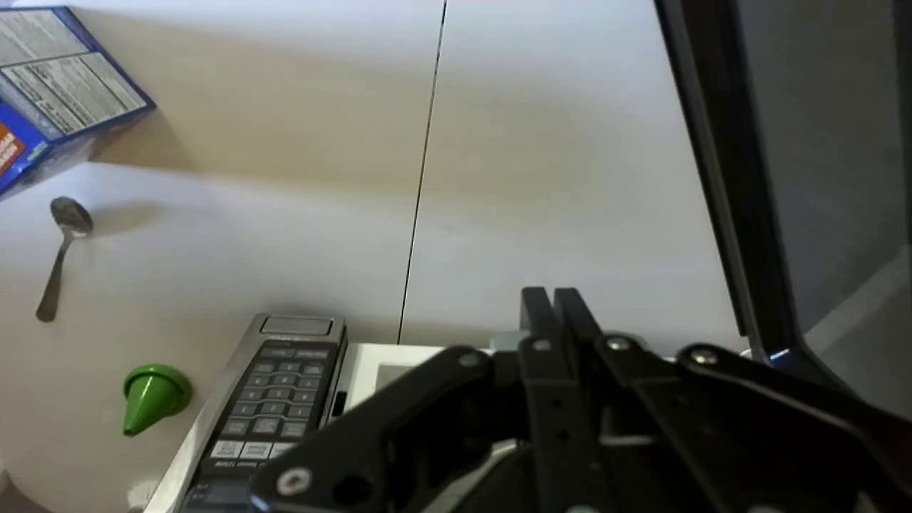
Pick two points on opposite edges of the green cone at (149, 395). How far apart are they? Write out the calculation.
Real size ≈ 6.4 cm
Edge pixels: (135, 368), (162, 419)
Apparent size = √((162 - 135)² + (419 - 368)²) = 58 px
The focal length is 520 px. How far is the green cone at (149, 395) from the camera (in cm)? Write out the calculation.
Distance = focal length · real size / apparent size = 520 · 6.4 / 58 = 57.4 cm
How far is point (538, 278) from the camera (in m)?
0.55
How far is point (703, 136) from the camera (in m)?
0.48
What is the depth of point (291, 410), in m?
0.41
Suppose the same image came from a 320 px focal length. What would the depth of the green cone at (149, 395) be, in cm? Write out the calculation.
Distance = focal length · real size / apparent size = 320 · 6.4 / 58 = 35.3 cm
